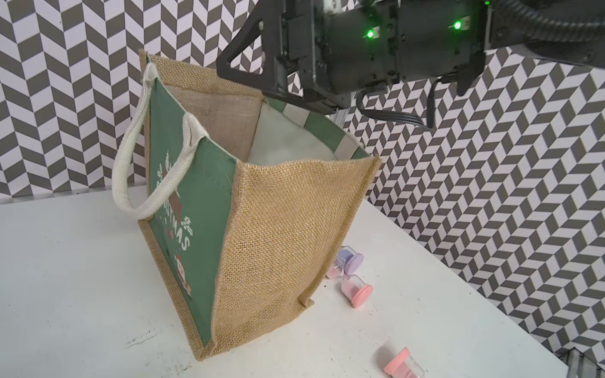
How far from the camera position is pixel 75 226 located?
0.375 metres

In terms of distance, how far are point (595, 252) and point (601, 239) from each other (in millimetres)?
23

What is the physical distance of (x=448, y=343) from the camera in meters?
0.458

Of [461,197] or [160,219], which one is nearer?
[160,219]

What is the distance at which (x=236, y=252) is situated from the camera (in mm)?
248

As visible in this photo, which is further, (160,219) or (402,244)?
(402,244)

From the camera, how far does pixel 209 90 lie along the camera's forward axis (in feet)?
1.384

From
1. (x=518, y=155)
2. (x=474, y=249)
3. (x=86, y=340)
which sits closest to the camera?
(x=86, y=340)

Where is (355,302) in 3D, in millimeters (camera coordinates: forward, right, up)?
(439, 80, -165)

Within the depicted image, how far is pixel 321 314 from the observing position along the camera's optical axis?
1.360 feet

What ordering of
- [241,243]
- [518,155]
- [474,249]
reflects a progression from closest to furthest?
[241,243]
[518,155]
[474,249]

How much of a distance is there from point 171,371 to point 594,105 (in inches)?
28.75

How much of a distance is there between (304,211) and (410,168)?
537 millimetres

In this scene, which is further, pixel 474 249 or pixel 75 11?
pixel 474 249

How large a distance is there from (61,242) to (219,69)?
303mm

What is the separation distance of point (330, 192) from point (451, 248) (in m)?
0.538

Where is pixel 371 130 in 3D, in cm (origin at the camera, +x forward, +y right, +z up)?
(80.3, 18.0, 14.0)

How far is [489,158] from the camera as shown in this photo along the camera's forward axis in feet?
2.091

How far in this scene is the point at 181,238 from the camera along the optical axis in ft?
0.992

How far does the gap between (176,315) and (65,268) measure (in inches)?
5.90

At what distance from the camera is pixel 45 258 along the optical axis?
325 millimetres

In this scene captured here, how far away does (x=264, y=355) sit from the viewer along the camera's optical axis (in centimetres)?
33.3

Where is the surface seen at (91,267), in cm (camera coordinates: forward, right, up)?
(33.8, -27.1, -9.4)
